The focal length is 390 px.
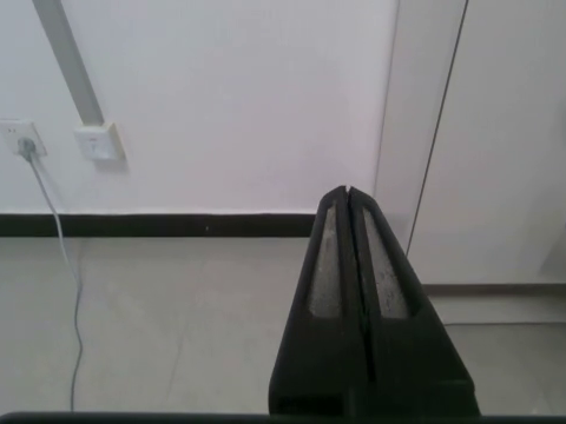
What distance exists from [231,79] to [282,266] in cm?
40.0

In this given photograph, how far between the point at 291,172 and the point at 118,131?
1.128 ft

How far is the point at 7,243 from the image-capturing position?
0.923 metres

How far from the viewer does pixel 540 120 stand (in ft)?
1.448

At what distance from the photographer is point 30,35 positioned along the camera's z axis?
2.176 feet

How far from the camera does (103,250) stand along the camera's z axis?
0.898m

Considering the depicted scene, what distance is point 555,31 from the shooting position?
37.6 cm

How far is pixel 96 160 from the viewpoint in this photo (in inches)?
31.65

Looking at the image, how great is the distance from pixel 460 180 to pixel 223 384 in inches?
20.29

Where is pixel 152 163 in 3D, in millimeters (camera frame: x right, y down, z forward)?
(-265, -100, 804)

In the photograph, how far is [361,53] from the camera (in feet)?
2.143

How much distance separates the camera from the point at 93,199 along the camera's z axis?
865 millimetres

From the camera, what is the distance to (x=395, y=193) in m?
0.622

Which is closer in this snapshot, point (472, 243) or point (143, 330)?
point (472, 243)

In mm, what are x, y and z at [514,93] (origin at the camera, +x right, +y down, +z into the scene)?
(267, -137, 421)

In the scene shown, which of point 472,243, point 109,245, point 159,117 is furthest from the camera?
point 109,245

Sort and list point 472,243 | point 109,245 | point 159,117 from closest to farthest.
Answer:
1. point 472,243
2. point 159,117
3. point 109,245

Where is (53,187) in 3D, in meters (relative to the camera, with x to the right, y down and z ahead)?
(-0.486, -0.051, 0.850)

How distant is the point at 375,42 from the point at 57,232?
2.627ft

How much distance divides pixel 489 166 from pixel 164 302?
25.58 inches

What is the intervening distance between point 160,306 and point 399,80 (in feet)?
2.027

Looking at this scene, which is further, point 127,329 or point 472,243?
point 127,329
